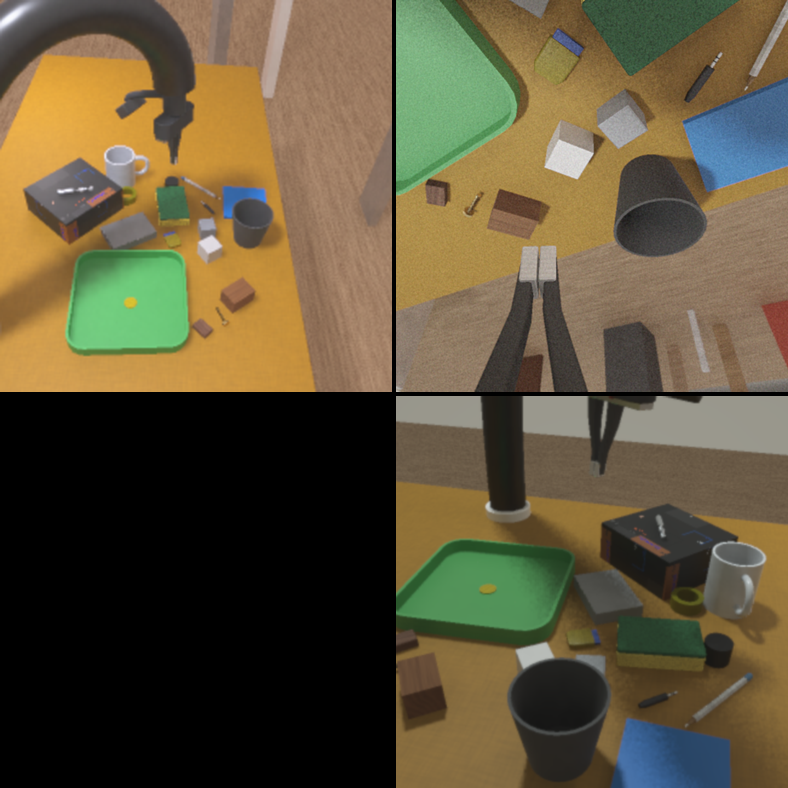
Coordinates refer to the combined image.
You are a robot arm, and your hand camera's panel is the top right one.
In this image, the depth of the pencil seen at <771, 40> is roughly 10.8 inches.
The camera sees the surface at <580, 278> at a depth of 88.6 inches.
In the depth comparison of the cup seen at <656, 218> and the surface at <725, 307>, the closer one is the cup seen at <656, 218>.
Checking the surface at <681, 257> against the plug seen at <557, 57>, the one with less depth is the plug seen at <557, 57>.
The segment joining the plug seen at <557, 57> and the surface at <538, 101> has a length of 2.0 inches.
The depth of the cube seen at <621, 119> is 11.5 inches.
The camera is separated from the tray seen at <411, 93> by 11.8 inches.
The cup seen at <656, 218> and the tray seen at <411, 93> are 11.5 inches apart.
